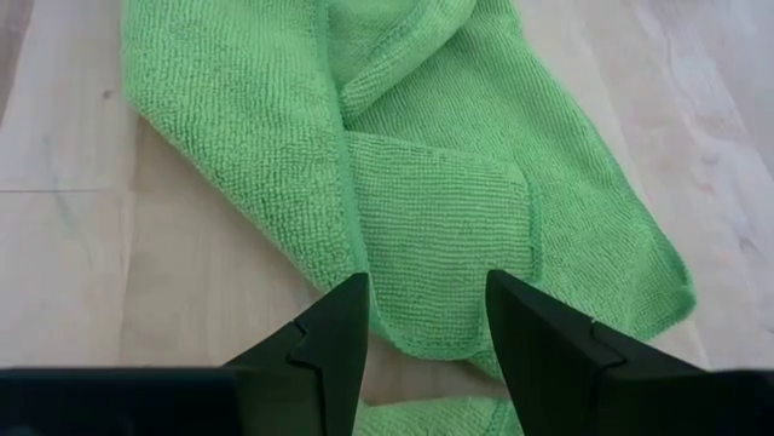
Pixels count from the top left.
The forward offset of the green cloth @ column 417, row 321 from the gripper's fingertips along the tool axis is 2 centimetres.
